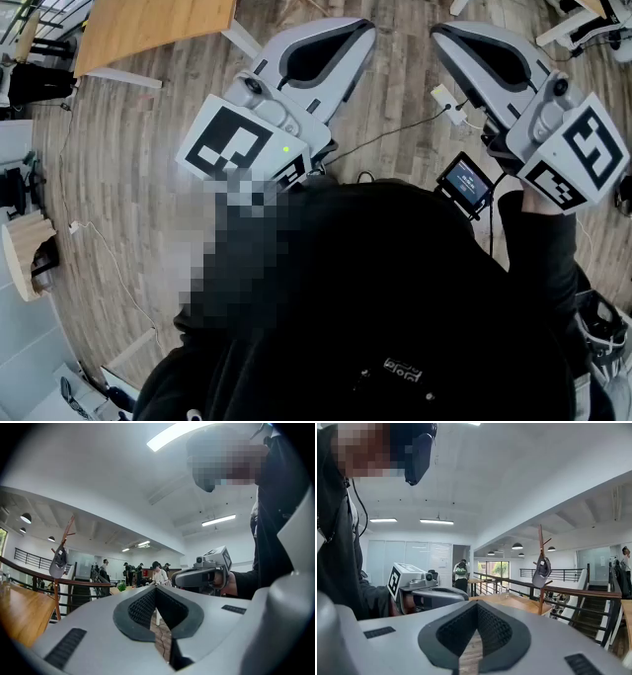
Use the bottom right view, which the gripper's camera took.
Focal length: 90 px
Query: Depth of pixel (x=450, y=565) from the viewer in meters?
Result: 4.43
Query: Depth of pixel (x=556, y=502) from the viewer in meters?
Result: 1.06
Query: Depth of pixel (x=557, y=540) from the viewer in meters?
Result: 4.40
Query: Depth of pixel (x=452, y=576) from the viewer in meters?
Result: 4.41
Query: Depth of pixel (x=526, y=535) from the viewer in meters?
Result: 4.51
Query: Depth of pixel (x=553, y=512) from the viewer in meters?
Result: 1.23
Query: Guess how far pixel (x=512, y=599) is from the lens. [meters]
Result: 1.28
